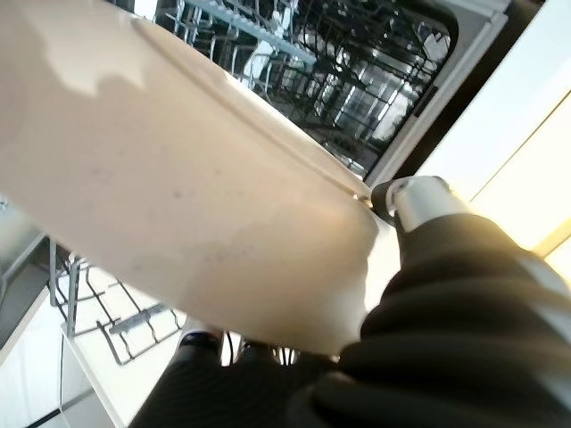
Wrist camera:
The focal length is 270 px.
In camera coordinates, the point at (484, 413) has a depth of 4 centimeters.
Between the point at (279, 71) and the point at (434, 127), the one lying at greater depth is the point at (279, 71).
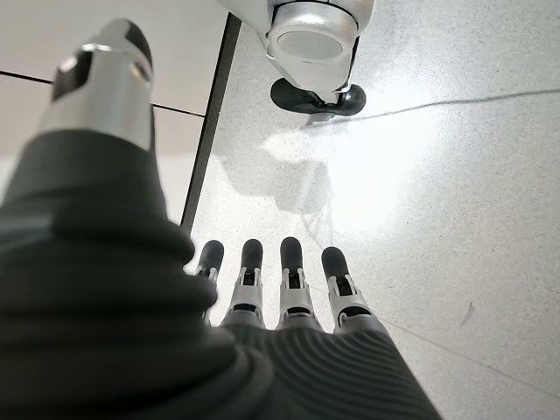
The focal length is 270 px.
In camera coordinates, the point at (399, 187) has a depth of 57 centimeters.
